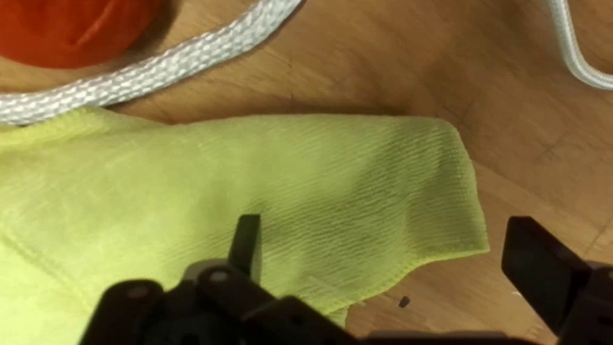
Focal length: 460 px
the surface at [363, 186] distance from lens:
173 mm.
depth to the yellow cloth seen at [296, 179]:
168 mm.
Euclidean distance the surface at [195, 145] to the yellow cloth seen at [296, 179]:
39 mm.
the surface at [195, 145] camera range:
158 mm.
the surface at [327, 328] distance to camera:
89 mm.
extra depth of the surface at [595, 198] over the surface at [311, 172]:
46 mm.
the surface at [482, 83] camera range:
197 mm.
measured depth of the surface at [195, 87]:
191 mm.
